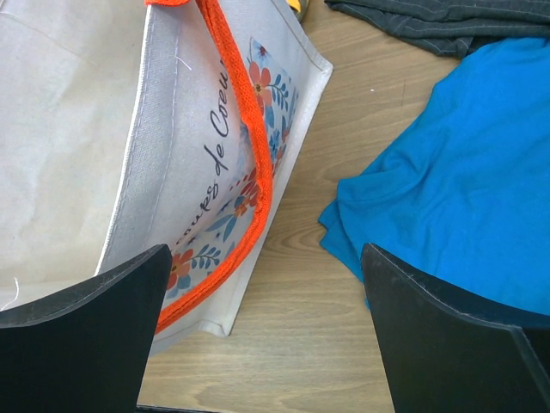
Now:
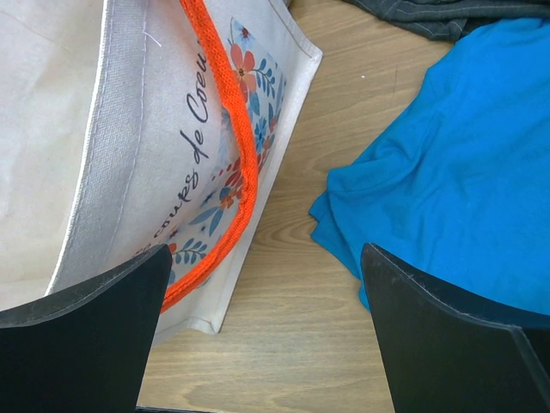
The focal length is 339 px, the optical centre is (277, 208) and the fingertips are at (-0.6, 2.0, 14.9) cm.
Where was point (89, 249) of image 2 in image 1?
[123, 256]
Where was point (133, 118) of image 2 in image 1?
[165, 136]
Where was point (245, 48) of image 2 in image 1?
[262, 65]
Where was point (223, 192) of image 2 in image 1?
[238, 200]
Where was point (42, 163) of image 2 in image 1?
[65, 170]
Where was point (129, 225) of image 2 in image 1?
[157, 234]
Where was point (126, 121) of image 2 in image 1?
[159, 139]
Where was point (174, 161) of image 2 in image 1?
[198, 174]
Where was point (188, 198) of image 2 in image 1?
[208, 207]
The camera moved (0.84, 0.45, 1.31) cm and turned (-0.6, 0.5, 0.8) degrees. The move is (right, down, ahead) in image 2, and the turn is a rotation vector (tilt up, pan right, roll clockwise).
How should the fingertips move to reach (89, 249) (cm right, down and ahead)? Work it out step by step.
In image 1: (123, 256)
Lens distortion: small
With the camera's turn undone = (123, 256) rotated by (0.6, -0.5, -0.8) degrees = (120, 255)
Shift in x = 120 - 89 = 31 px
Pixels from centre = 120 - 277 = -157 px
Depth = (focal length * move right - pixels from centre * move ahead) / shift = (339 * 0.84 - (-157) * 1.31) / 31 = (284.76 - (-205.67)) / 31 = 490.43 / 31 = 15.8 cm
Right of the camera = (x - centre x) * depth / focal length = (89 - 277) * 15.8 / 339 = -8.8 cm
Down from the camera = (y - centre y) * depth / focal length = (249 - 208) * 15.8 / 339 = 1.9 cm
From the fingertips = (right, down, depth) - fingertips = (-8.8, 1.9, 15.8) - (-0.6, 2.0, 14.9) = (-8.2, -0.1, 0.9) cm
Between the fingers? no
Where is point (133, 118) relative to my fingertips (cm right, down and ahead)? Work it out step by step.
In image 1: (165, 136)
Lens distortion: small
With the camera's turn undone = (165, 136) rotated by (0.6, -0.5, -0.8) degrees = (160, 134)
Shift in x = 160 - 133 = 27 px
Pixels from centre = 160 - 277 = -117 px
Depth = (focal length * move right - pixels from centre * move ahead) / shift = (339 * 0.84 - (-117) * 1.31) / 27 = (284.76 - (-153.27)) / 27 = 438.03 / 27 = 16.2 cm
Right of the camera = (x - centre x) * depth / focal length = (133 - 277) * 16.2 / 339 = -6.9 cm
Down from the camera = (y - centre y) * depth / focal length = (118 - 208) * 16.2 / 339 = -4.3 cm
From the fingertips = (right, down, depth) - fingertips = (-6.9, -4.3, 16.2) - (-0.6, 2.0, 14.9) = (-6.3, -6.3, 1.3) cm
Between the fingers? no
